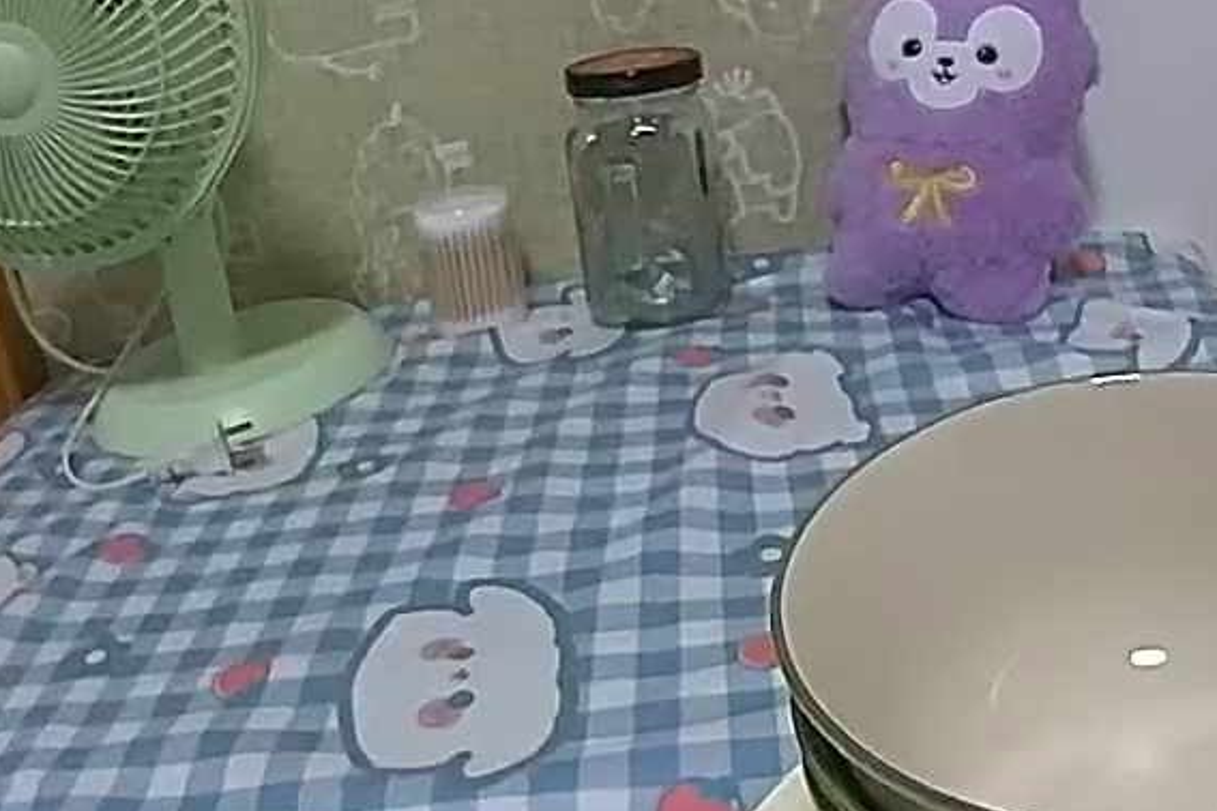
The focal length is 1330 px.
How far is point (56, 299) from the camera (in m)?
0.744
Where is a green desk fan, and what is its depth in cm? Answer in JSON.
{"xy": [44, 48], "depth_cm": 46.2}
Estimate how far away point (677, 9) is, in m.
0.692
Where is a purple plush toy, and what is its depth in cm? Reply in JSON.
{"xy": [949, 192], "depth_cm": 63.5}
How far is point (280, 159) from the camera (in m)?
0.716
